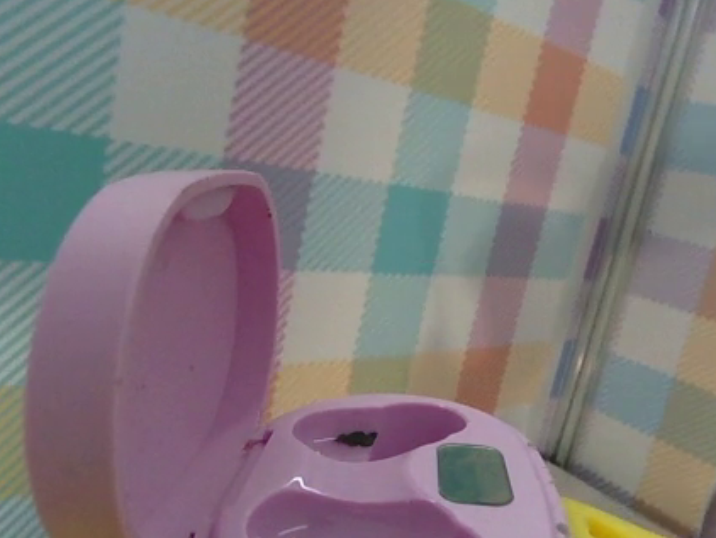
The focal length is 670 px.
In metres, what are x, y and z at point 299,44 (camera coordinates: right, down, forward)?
(-0.046, -0.176, 0.531)

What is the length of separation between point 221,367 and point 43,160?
400 millimetres

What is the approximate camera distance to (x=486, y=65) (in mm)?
669

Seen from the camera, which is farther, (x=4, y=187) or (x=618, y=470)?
(x=618, y=470)

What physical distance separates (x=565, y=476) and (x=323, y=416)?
868 millimetres

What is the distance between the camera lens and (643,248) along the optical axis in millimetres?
899

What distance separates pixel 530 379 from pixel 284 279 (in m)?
0.452

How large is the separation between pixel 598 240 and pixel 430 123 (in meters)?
0.383

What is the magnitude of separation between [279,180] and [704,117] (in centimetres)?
60.0

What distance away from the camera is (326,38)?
54.5cm

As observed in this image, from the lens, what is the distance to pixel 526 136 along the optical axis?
741mm

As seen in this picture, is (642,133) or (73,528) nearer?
(73,528)

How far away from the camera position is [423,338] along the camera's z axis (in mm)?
724

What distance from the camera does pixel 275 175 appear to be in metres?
0.550

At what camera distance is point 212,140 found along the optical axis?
19.95 inches

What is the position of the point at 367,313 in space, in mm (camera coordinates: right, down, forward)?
(10, 44, 659)

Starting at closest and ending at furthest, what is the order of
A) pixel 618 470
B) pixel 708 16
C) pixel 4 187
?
pixel 4 187 → pixel 708 16 → pixel 618 470

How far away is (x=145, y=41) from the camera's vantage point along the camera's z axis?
18.01 inches

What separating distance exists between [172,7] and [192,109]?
0.069 meters

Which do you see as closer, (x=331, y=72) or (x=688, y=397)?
(x=331, y=72)

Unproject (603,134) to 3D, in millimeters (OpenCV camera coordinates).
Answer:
(312, -170, 840)

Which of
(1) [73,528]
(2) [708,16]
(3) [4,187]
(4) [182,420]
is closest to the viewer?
(1) [73,528]

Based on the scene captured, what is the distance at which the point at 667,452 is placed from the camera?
865 mm
